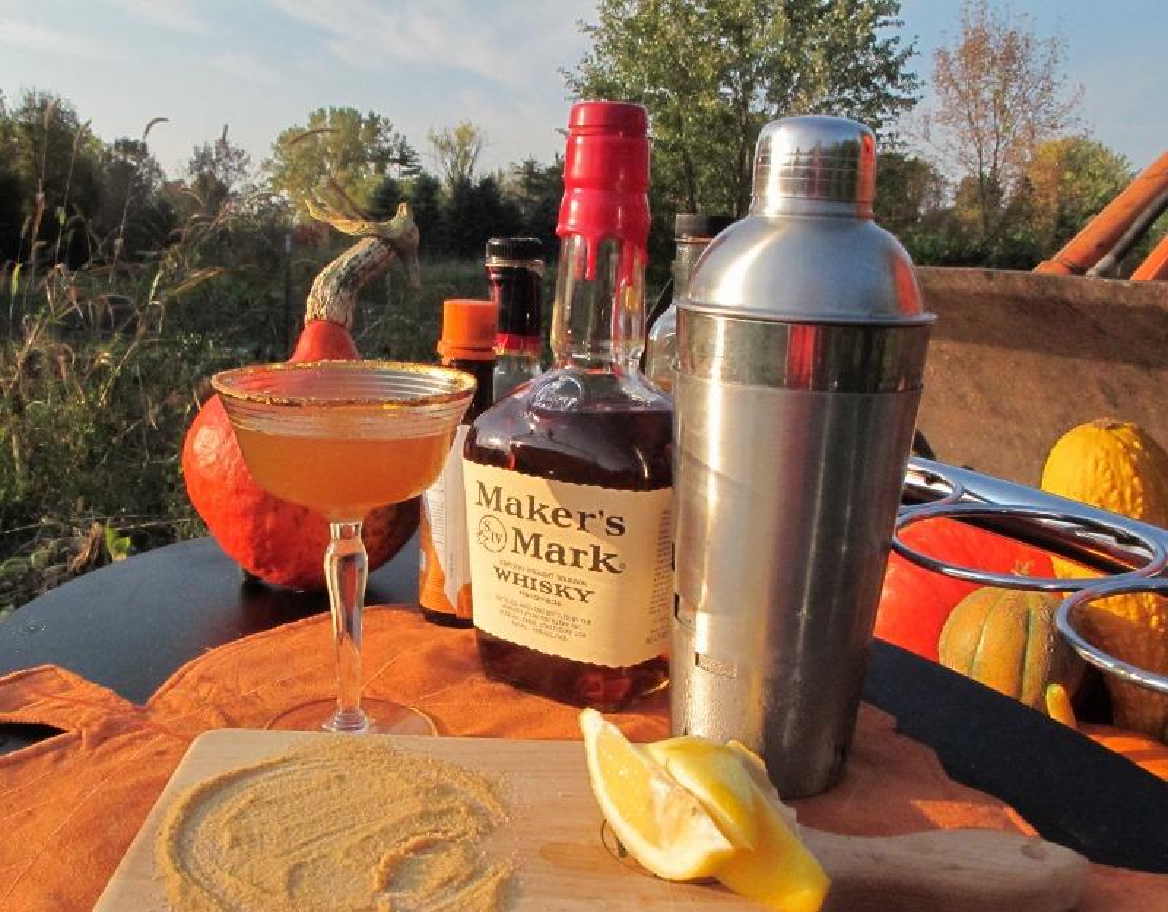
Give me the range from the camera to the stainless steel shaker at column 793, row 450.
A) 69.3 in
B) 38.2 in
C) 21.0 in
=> C
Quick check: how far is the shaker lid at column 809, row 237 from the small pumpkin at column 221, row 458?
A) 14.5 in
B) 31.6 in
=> A
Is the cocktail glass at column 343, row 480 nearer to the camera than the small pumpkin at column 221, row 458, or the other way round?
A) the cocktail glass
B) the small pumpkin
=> A
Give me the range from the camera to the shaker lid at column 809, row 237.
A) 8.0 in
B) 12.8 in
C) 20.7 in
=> C
